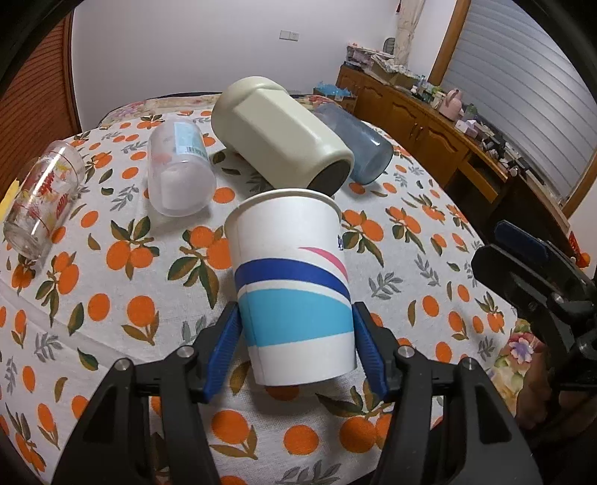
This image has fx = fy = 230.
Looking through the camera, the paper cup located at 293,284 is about 91 mm away.
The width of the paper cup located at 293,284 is 52 mm.
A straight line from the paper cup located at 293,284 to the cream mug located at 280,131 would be 128 mm long.
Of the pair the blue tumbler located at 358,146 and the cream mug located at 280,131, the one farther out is the blue tumbler.
